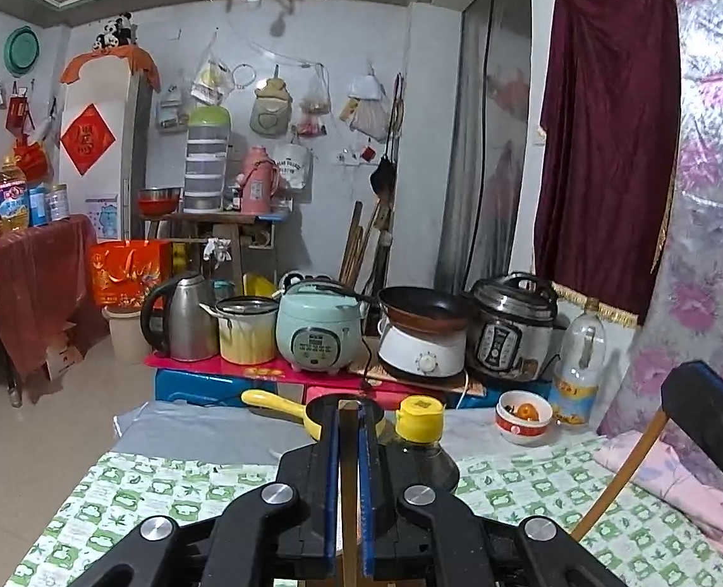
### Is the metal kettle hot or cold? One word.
Unknown

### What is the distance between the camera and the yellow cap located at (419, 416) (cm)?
25.4 cm

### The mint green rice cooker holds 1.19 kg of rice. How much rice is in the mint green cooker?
1.19 kg

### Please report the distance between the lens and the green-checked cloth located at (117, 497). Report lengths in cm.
42.1 cm

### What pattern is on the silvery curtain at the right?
Pink flowers

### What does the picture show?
A gripper faces a cloth-covered table in a home, with a row of kitchen appliances and pots behind it and bags hanging on the wall.

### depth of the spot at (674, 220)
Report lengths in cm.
57.5 cm

